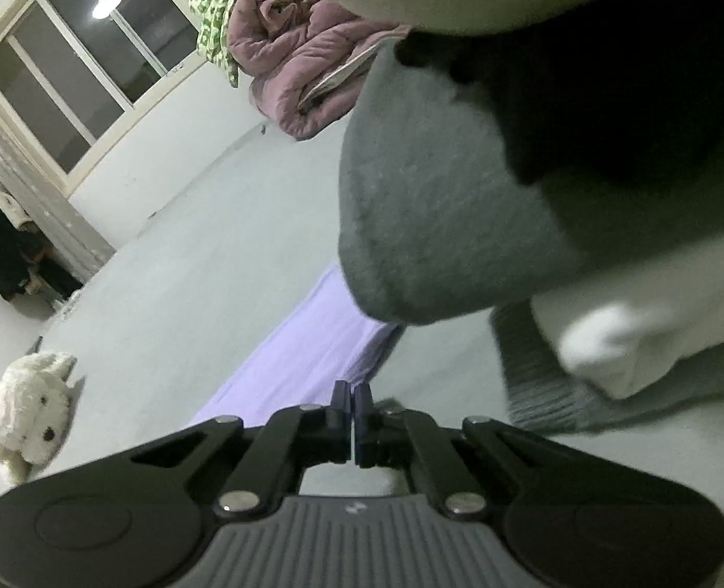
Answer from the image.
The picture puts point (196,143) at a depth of 80 inches.
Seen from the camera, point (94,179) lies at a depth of 76 inches.
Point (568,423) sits 5 inches from the camera.
